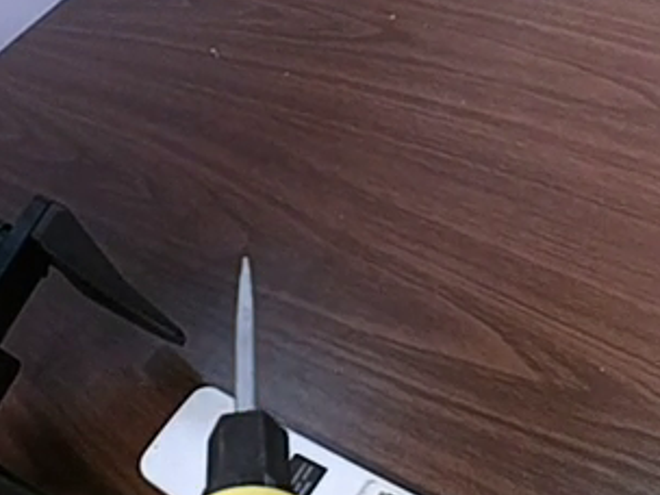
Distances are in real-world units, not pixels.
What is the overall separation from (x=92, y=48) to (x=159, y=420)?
1.329 feet

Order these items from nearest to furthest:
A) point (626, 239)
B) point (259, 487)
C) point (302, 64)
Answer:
point (259, 487), point (626, 239), point (302, 64)

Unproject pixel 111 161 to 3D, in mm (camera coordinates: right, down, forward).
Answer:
(-154, -60, 504)

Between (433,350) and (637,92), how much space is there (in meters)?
0.21

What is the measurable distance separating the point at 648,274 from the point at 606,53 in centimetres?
17.4

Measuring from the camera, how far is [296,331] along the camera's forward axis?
368 mm

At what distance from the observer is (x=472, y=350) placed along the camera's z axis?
1.095ft

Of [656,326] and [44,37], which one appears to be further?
[44,37]

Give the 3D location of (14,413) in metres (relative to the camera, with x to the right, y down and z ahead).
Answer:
(-0.174, 0.095, 0.377)

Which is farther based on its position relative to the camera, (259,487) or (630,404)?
(630,404)

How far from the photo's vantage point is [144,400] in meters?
0.36

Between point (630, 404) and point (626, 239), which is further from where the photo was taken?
point (626, 239)

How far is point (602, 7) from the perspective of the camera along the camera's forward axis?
469 mm

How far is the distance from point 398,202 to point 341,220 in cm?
3.3

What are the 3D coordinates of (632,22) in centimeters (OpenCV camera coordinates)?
(20.6, -14.6, 45.1)

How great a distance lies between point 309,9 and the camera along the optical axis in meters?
0.56

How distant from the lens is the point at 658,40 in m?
0.43

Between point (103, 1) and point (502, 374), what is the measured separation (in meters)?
0.57

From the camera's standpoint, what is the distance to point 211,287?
1.319ft

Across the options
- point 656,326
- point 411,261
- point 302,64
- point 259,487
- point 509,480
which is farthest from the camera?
point 302,64

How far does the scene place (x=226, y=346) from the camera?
37.2cm

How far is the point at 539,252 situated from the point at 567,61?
0.15m

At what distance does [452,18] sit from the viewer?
504mm
